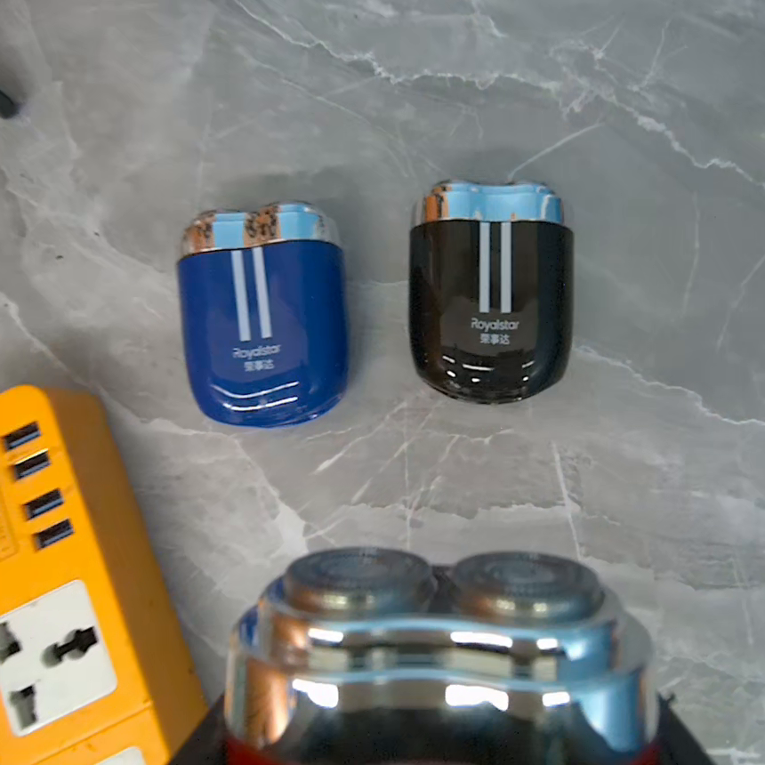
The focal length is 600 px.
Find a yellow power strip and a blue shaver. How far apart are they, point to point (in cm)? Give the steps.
Yellow power strip: pixel (92, 703), depth ≈ 18.0 cm
Blue shaver: pixel (264, 261), depth ≈ 19.4 cm
Gap across the image ≈ 13.5 cm
Depth gap = 19.4 - 18.0 = 1.4 cm
Straight-line distance = sqrt(gap across the image^2 + depth gap^2) = sqrt(13.5^2 + 1.4^2) = 13.6 cm
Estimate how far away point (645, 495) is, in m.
0.216
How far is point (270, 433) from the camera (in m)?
0.220
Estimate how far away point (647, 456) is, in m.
0.217
